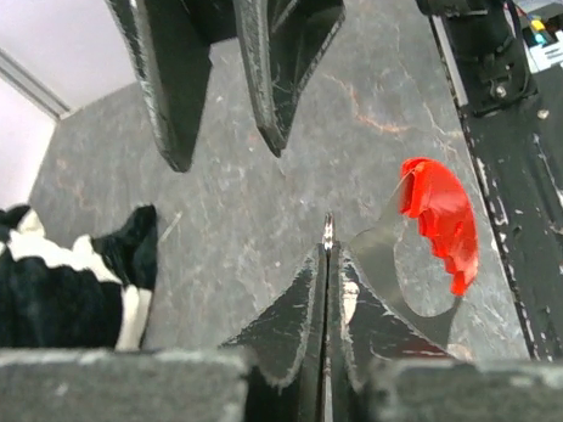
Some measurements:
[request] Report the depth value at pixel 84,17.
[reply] Depth: 0.911 m.
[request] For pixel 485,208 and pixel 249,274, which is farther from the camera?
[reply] pixel 249,274
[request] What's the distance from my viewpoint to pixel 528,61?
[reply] 0.518 m or so.
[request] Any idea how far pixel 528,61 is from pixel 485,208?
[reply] My estimate is 0.171 m.
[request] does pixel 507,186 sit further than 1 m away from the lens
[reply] No.
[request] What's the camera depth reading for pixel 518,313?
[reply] 0.417 m, roughly.
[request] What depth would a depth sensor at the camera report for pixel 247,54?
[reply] About 0.162 m.
